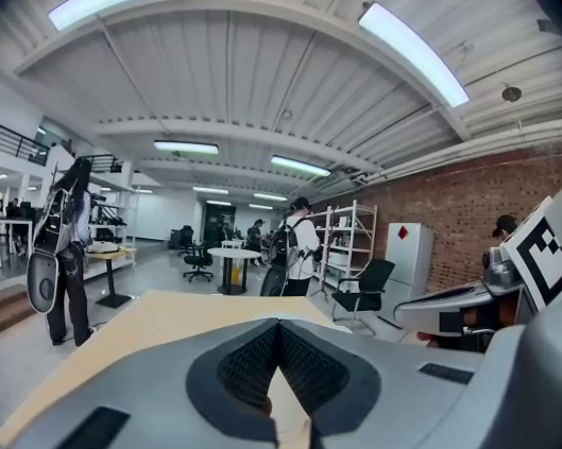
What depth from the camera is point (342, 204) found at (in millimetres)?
4451

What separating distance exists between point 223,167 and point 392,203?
4185mm

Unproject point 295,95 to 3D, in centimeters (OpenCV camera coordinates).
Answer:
(19.2, -164.4, 176.3)

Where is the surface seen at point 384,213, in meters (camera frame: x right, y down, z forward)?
(2.166, -0.257, 3.084)

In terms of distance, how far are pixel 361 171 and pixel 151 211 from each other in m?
6.515

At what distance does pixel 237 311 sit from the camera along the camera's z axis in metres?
0.717

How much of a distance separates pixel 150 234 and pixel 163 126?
167.28 inches

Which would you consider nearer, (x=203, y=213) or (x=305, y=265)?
(x=305, y=265)

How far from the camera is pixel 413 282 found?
5.855 ft

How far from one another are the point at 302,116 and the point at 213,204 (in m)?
4.271

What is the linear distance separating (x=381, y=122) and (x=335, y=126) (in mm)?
703

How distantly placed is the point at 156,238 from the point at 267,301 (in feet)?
18.942

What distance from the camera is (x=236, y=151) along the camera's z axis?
3405mm

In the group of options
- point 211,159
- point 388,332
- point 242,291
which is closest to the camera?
point 388,332

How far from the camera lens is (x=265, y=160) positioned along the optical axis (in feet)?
12.556

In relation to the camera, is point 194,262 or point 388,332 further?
point 194,262

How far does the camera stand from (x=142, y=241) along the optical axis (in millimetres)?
4632

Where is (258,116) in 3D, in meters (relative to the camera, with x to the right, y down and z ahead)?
(-0.329, -1.667, 2.236)

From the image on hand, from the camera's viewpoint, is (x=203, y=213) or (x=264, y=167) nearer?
(x=264, y=167)

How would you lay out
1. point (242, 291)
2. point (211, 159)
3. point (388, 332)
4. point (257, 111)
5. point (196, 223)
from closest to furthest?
point (388, 332), point (257, 111), point (242, 291), point (211, 159), point (196, 223)

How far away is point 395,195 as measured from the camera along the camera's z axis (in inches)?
112.46

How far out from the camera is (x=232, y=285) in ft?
9.763

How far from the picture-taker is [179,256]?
482.8 centimetres
